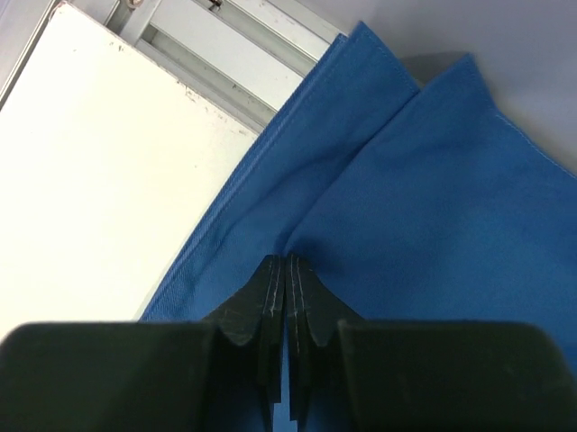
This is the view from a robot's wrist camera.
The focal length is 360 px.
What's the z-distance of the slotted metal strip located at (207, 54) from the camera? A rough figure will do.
That's 16 cm.
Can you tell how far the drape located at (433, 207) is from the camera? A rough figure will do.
Close to 15 cm.
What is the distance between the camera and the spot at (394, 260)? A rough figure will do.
That's 15 cm.
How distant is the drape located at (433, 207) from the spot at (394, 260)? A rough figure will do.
They're about 3 cm apart.
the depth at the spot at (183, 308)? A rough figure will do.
Close to 16 cm.
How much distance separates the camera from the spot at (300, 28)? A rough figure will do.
The spot at (300, 28) sits about 16 cm away.
